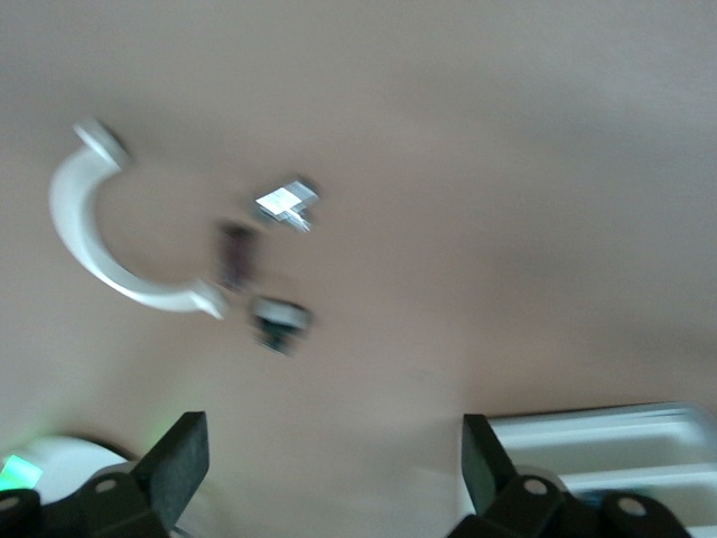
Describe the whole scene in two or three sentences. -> A white curved piece and a few small objects lie on a plain beige surface, all slightly blurred. A white tray-like container is partly visible at the lower right, and a white rounded object with a glowing green patch is at the lower left. Two black gripper fingers reach in from the bottom edge.
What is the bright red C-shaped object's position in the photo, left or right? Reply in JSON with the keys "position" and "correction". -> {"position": "left", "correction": "The C-shaped object is white, not bright red."}
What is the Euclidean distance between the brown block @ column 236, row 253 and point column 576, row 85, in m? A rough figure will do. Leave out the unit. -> 0.33
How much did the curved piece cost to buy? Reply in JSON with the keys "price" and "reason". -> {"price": null, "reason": "A photo can't show what the curved piece cost, and no price is visible."}
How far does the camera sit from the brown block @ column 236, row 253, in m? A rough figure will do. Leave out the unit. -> 0.42
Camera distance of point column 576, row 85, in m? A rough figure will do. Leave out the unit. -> 0.35
